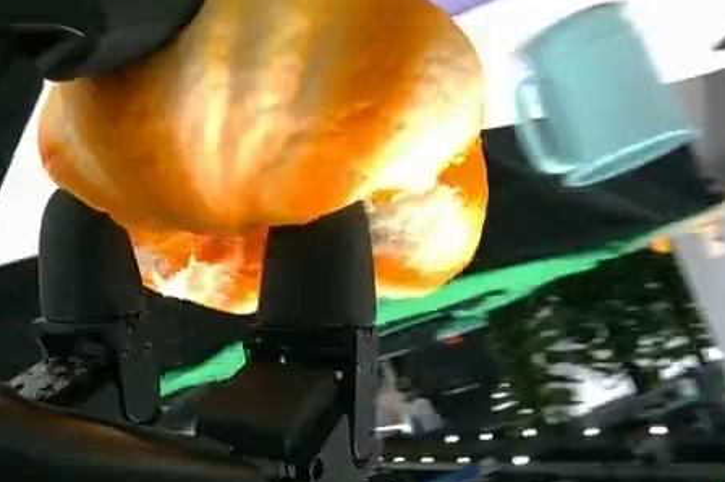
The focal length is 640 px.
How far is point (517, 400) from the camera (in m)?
4.01
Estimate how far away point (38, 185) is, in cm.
37.3
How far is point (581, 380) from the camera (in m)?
3.90
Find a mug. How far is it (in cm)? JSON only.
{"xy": [614, 120], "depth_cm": 37.8}
